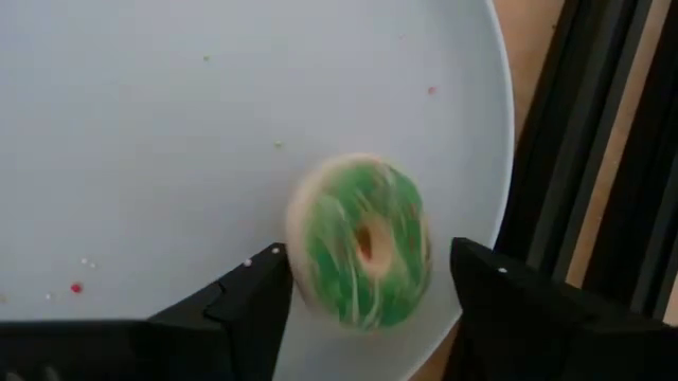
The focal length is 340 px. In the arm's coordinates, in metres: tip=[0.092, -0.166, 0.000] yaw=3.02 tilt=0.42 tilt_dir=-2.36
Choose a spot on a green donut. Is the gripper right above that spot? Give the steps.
Green donut: at (360, 242)
Going straight down, the gripper lands at: (374, 252)
Error right in the picture ≈ -0.011 m
Error up in the picture ≈ 0.006 m
Picture right, in the arm's axes = (cos(yaw), sin(yaw)) = (cos(3.02), sin(3.02)) = (-0.993, 0.121)
Picture up, in the arm's axes = (-sin(yaw), cos(yaw)) = (-0.121, -0.993)
Move = error right * picture right + error up * picture up = -0.011 * (-0.993, 0.121) + 0.006 * (-0.121, -0.993) = (0.010, -0.007) m
Goal = tip + move = (0.092, -0.166) + (0.010, -0.007) = (0.102, -0.173) m
Length of the move = sqrt(0.010^2 + (-0.007)^2) = 0.012 m
Lined up (within 0.02 m)? 0.012 < 0.02, so yes
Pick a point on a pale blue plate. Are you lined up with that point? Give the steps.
Pale blue plate: at (160, 127)
Going straight down, the gripper lands at: (374, 252)
Error right in the picture ≈ -0.061 m
Error up in the picture ≈ 0.036 m
Picture right, in the arm's axes = (cos(yaw), sin(yaw)) = (cos(3.02), sin(3.02)) = (-0.993, 0.121)
Picture up, in the arm's axes = (-sin(yaw), cos(yaw)) = (-0.121, -0.993)
Move = error right * picture right + error up * picture up = -0.061 * (-0.993, 0.121) + 0.036 * (-0.121, -0.993) = (0.056, -0.043) m
Goal = tip + move = (0.092, -0.166) + (0.056, -0.043) = (0.148, -0.209) m
Length of the move = sqrt(0.056^2 + (-0.043)^2) = 0.071 m
Lined up (within 0.02 m)? 0.071 >= 0.02, so no
